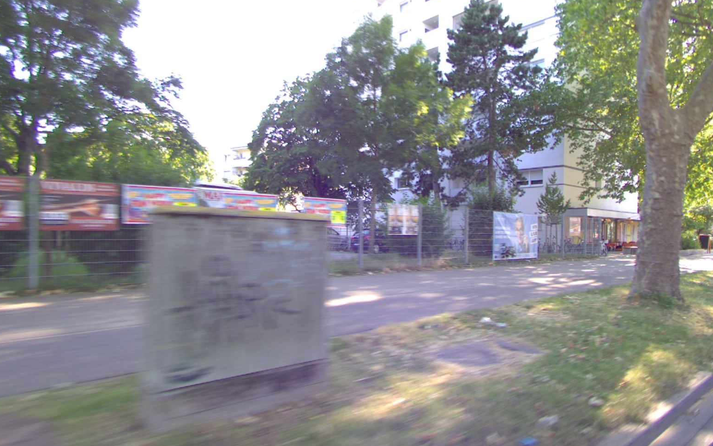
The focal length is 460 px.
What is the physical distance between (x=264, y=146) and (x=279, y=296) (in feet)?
92.9

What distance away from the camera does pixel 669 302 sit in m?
7.58

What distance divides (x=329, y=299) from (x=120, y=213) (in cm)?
459

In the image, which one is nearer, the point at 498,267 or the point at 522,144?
the point at 498,267

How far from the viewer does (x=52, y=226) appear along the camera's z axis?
25.2 feet

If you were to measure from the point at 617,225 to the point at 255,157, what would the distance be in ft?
105

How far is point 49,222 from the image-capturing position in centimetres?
763

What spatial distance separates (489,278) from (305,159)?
26.6m

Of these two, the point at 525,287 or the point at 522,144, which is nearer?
the point at 525,287

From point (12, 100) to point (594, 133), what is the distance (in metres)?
33.4

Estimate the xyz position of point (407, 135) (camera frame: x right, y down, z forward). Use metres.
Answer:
(1.65, -2.70, 14.92)

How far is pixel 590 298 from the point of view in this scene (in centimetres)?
841

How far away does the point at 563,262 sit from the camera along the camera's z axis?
18.1 meters

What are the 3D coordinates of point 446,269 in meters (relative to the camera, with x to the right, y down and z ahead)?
(2.65, 1.33, 13.55)

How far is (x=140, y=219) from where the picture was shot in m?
8.63

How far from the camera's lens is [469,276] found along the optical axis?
1205 cm

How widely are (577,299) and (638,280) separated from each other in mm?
1035

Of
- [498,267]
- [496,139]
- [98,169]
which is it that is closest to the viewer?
[98,169]

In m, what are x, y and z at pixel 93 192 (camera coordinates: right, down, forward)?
(-4.71, -0.53, 8.10)

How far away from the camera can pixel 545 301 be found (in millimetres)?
8005

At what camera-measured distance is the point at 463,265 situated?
1503cm

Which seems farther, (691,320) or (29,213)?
(29,213)

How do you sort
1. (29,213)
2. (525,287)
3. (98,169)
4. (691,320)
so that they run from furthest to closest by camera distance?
(525,287) > (98,169) > (29,213) > (691,320)
